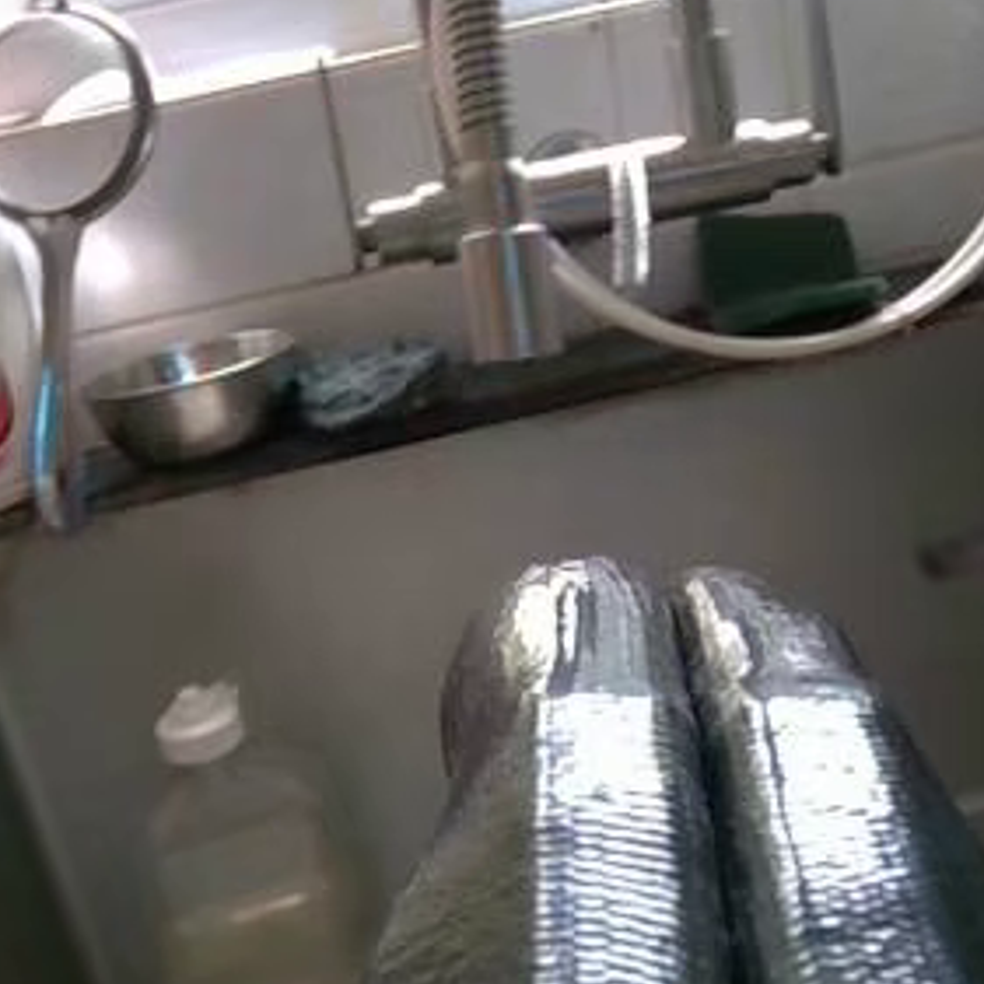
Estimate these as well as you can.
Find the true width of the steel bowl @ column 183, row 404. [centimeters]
I'd estimate 7.3 centimeters.
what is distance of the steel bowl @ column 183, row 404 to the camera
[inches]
The camera is 20.2 inches from the steel bowl @ column 183, row 404.
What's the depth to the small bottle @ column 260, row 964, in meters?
About 0.511 meters from the camera.
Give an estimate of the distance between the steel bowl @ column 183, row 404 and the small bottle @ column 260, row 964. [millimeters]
Somewhere around 209 millimeters.
